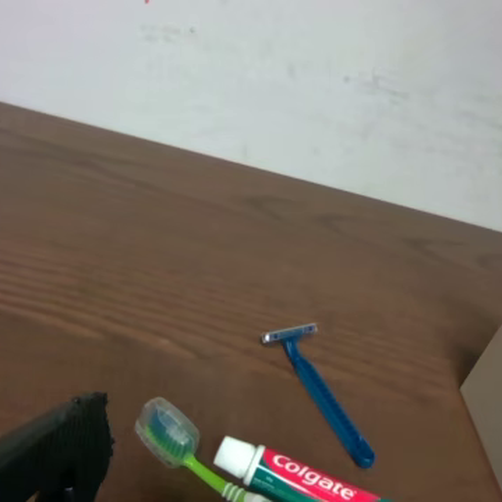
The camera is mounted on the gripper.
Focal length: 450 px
Query: Find the distance between the razor at column 321, row 391 and the camera. Give it in cm.
Result: ~31.5 centimeters
Query: Can you see if the toothbrush at column 168, row 424 is left of the fingertips?
Result: yes
Query: Please estimate how far the toothpaste at column 301, row 476 lies ahead of the gripper tips along its pointing axis. Give it in cm.
Result: ~9.5 centimeters
Query: Teleop check: in the wrist view, should I jog up or down to line up with the toothpaste at column 301, row 476, and how far, in cm?
Result: down: 14.5 centimeters
Query: what's the forward distance to the toothbrush at column 168, row 424 from the fingertips along the gripper's axis
Give it in cm.
Result: ~11.1 centimeters
